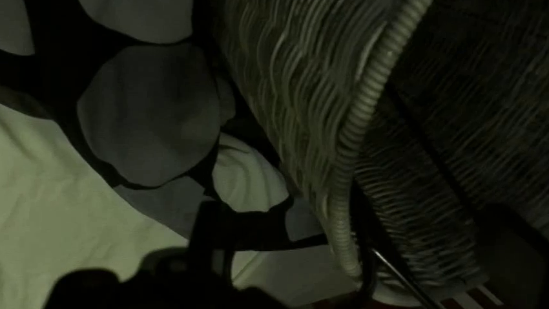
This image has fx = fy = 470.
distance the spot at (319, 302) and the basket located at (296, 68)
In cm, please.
67.4 centimetres

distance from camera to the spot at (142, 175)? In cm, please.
34.9 centimetres

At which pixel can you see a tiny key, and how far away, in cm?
I don't see a tiny key.

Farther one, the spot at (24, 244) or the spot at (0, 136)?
The spot at (24, 244)

